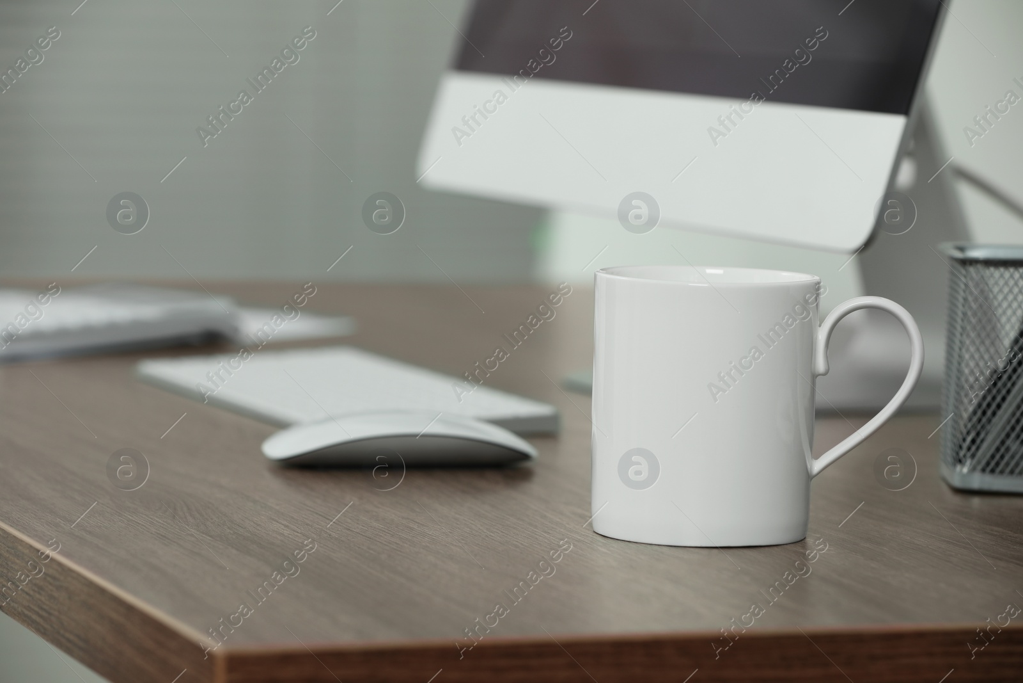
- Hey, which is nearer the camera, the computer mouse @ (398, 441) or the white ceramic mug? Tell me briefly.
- Closer: the white ceramic mug
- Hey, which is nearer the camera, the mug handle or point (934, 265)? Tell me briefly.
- Closer: the mug handle
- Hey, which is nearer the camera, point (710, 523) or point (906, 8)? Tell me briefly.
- Closer: point (710, 523)
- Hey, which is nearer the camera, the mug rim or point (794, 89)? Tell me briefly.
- Closer: the mug rim
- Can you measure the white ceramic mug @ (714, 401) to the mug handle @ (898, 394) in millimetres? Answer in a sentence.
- I'd say 68 millimeters.
